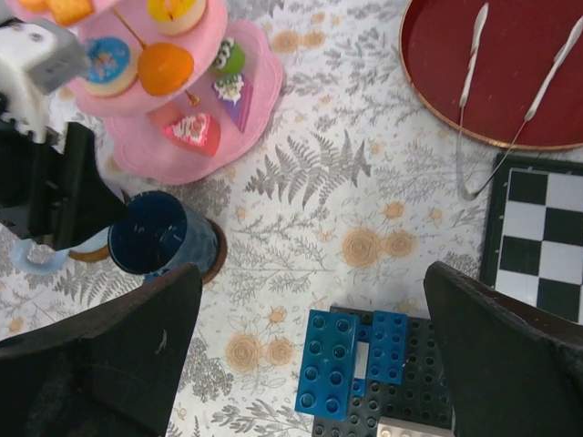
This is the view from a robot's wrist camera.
Operator: depth of the brown saucer seen at x=220, y=257
In cm, please. Answer in JSON.
Robot: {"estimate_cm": 47.1}
Operator: From where this photo was taken, how far away is the spot at pixel x=264, y=81, in cm? Answer in JSON.
Robot: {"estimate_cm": 52.5}
Operator: Work out how far the spot at pixel x=73, y=164 is from the camera's viewpoint. In cm, please. Answer in JSON.
Robot: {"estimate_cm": 29.9}
